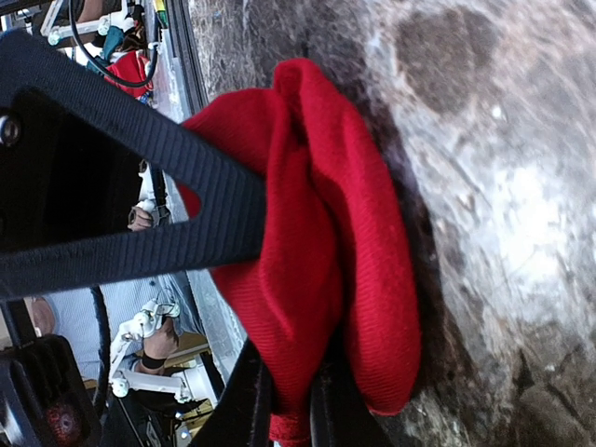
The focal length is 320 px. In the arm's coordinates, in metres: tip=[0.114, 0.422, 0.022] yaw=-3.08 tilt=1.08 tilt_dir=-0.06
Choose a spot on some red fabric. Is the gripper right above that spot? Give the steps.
Red fabric: pixel (333, 265)
Where the gripper would land: (333, 321)
Error right in the picture ≈ 0.008 m
Error up in the picture ≈ 0.027 m
Picture right, in the arm's axes = (cos(yaw), sin(yaw)) = (cos(-3.08), sin(-3.08)) = (-0.998, -0.062)
Picture up, in the arm's axes = (-sin(yaw), cos(yaw)) = (0.062, -0.998)
Move = error right × picture right + error up × picture up = 0.008 × (-0.998, -0.062) + 0.027 × (0.062, -0.998) = (-0.006, -0.027) m
Target = tip + move = (0.114, 0.422) + (-0.006, -0.027) = (0.108, 0.395) m
Distance to move = √((-0.006)² + (-0.027)²) = 0.028 m
Lined up (within 0.02 m)? 0.028 ≥ 0.02, so no
